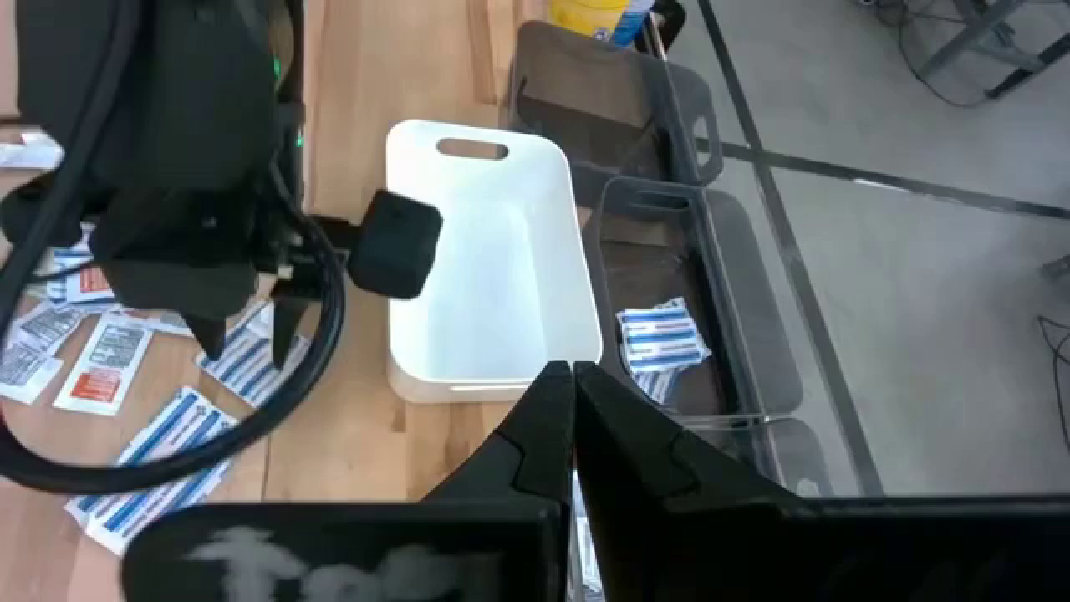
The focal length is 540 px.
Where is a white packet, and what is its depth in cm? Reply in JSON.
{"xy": [109, 360], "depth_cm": 33.4}
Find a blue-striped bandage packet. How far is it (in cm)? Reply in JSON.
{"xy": [243, 368], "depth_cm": 35.8}
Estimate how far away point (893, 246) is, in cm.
212.1
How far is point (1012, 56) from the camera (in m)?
2.884
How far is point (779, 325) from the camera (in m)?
0.425
